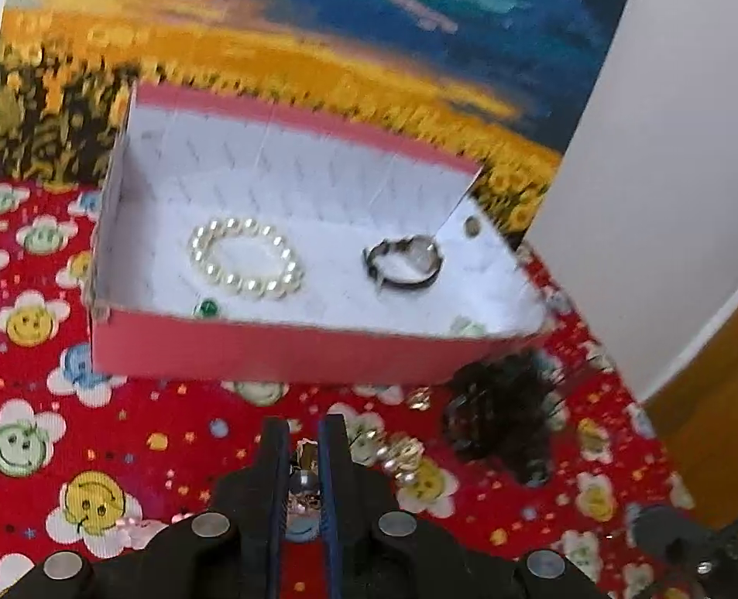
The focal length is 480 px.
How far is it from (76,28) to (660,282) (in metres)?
0.908

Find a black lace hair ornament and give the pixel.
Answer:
(504, 417)

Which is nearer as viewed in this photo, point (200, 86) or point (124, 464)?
point (124, 464)

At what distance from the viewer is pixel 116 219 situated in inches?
11.44

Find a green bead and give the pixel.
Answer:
(207, 309)

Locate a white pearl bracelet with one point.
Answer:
[246, 260]

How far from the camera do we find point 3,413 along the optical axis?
0.165 metres

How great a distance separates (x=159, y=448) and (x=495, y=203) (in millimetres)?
376

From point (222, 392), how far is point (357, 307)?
0.119 m

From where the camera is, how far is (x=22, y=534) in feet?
0.442

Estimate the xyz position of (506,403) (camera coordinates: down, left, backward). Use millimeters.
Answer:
(58, -79, -260)

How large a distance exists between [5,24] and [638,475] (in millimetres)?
569

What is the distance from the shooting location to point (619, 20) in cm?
36.6

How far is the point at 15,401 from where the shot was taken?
172 millimetres

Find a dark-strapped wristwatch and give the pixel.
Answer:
(405, 266)

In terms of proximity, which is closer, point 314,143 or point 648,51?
point 314,143

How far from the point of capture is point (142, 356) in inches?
7.98

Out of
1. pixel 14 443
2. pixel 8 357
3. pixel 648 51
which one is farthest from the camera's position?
pixel 648 51

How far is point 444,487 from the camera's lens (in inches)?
9.64

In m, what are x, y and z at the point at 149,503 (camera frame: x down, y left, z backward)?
(0.087, 0.090, -0.173)

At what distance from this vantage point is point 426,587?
0.065 meters
